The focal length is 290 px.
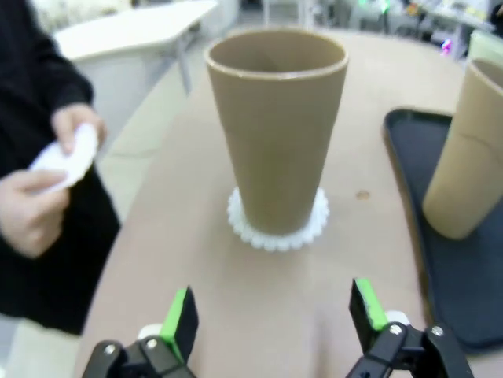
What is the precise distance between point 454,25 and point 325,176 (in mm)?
2428

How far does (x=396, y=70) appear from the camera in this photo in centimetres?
48.3

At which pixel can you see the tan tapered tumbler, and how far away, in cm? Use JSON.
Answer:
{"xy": [275, 134], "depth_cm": 15.6}

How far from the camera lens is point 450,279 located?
0.679ft

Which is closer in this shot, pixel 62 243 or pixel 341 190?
pixel 341 190

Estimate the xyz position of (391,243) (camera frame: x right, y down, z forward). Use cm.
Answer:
(13.1, 4.7, 24.2)

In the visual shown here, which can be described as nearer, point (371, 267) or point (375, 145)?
point (371, 267)

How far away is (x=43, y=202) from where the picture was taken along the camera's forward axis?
21.1 cm

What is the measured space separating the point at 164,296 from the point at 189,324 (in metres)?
0.126

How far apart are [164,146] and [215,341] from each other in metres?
0.248

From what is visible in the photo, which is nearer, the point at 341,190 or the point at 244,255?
the point at 244,255

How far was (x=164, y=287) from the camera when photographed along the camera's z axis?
0.230 m

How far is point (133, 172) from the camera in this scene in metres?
1.528

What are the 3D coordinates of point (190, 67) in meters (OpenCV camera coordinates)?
(-0.564, -1.177, 2.475)

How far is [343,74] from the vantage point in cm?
14.3

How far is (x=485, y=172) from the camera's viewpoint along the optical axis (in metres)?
0.165

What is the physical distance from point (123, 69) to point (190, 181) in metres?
2.727

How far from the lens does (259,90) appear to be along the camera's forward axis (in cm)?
13.3
